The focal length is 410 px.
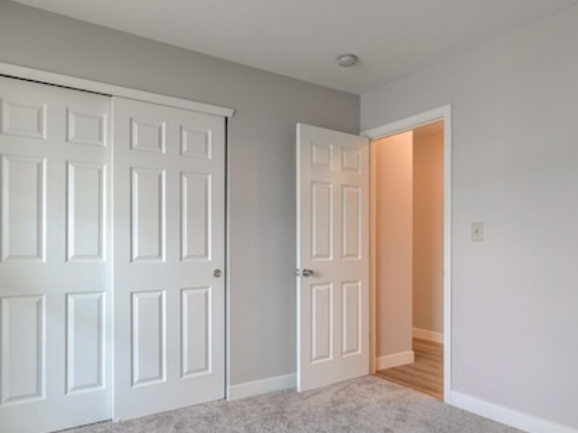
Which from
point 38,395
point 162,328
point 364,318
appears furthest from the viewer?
point 364,318

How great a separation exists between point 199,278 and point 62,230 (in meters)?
0.91

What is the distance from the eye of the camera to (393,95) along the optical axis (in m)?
3.44

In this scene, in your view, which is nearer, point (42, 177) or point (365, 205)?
point (42, 177)

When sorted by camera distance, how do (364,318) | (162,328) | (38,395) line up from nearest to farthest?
(38,395) → (162,328) → (364,318)

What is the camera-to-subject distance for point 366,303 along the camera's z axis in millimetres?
3452

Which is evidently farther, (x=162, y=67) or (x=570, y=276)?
(x=162, y=67)

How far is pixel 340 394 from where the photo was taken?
2.97 m

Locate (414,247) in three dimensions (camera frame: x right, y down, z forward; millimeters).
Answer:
(1573, 404, 5180)

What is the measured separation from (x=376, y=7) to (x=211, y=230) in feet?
5.63

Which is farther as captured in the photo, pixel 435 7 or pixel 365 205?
pixel 365 205

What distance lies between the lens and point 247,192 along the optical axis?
10.0 feet

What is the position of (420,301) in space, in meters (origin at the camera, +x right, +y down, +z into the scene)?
(1.61, 1.07, 5.03)

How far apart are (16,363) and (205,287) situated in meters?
1.18

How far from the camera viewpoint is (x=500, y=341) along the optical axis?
2634 millimetres

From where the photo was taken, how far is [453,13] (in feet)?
8.09

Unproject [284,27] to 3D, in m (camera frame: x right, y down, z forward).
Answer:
(-0.04, -1.16, 2.59)

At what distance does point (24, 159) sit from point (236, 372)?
6.37 ft

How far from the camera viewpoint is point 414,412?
266 cm

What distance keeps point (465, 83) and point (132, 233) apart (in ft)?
8.11

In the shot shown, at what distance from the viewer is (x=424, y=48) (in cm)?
288

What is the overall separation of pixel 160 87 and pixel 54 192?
971 millimetres

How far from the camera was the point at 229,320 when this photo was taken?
9.51ft
